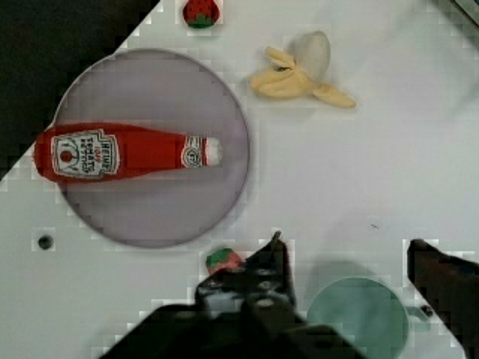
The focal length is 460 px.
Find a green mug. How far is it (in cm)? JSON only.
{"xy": [359, 314], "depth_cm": 59.2}
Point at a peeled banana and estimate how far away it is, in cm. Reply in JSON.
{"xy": [303, 74], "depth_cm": 57.8}
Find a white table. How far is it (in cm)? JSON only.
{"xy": [398, 172], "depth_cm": 60.8}
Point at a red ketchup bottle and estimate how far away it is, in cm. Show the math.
Location: (116, 153)
Endpoints: (33, 155), (220, 146)
Span in pixels = sqrt((220 - 33)^2 + (155 - 146)^2) = 187 px
Physical span ≈ 21.0 cm
Depth = focal length * physical span / span in pixels = 460 * 21.0 / 187 = 51.7 cm
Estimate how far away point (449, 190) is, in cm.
61.0
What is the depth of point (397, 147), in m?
0.61
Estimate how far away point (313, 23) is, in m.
0.61
